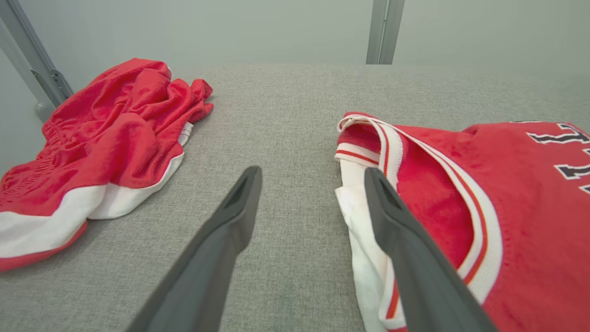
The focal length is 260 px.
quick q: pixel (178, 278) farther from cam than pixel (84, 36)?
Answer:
No.
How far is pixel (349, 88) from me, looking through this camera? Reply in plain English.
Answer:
Around 0.319 m.
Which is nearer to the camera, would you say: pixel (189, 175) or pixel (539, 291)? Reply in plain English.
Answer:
Going with pixel (539, 291).
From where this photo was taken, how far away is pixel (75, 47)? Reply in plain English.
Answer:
Looks like 0.742 m.
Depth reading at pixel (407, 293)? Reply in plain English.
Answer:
It's about 0.067 m away.
